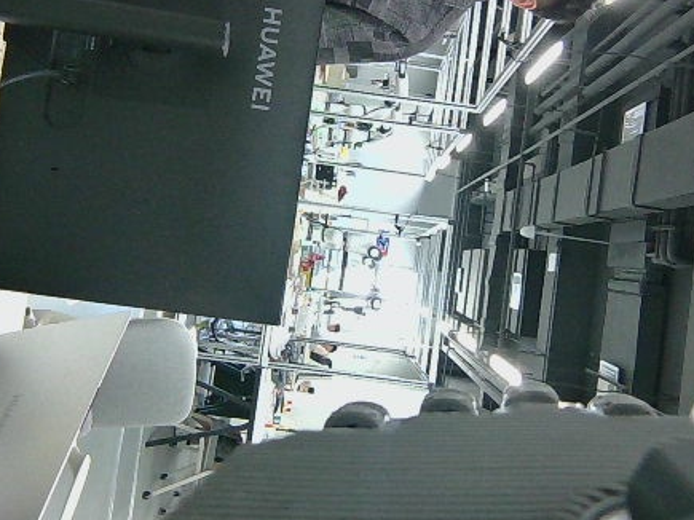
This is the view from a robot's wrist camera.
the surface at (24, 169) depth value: 771 millimetres
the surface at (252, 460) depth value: 103 millimetres
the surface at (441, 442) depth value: 105 millimetres
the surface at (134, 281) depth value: 775 millimetres
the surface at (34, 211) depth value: 774 millimetres
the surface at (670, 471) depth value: 80 millimetres
